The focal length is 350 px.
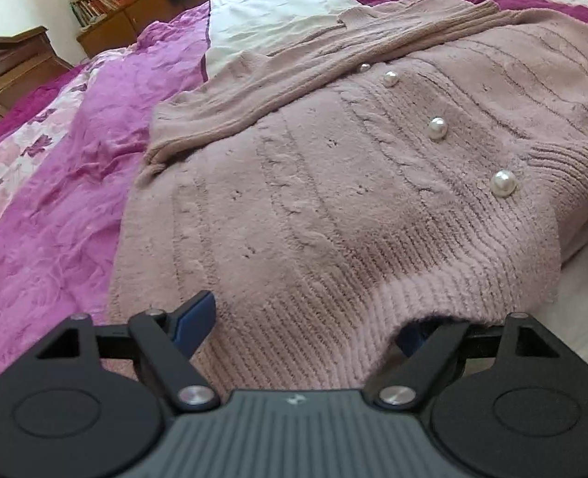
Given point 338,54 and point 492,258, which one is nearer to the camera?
point 492,258

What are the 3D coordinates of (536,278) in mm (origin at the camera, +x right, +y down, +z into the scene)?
(93, 17, 108)

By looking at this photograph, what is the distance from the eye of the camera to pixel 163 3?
179.5 cm

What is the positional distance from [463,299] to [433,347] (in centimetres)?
3.2

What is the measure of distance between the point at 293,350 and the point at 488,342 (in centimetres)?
7.8

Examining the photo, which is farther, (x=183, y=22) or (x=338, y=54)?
(x=183, y=22)

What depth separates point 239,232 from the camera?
182 mm

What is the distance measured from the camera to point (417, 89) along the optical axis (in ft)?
0.70

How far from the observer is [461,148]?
16.6cm

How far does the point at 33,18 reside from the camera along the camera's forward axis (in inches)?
51.53

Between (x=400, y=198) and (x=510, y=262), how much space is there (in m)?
0.06

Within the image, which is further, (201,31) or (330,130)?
(201,31)

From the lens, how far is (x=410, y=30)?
0.28 m

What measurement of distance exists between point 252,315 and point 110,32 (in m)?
2.58

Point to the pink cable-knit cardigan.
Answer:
(338, 185)

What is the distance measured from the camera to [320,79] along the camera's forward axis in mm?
278

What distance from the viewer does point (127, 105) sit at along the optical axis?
18.96 inches

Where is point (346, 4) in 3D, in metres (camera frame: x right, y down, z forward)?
(0.090, -0.397, 0.484)
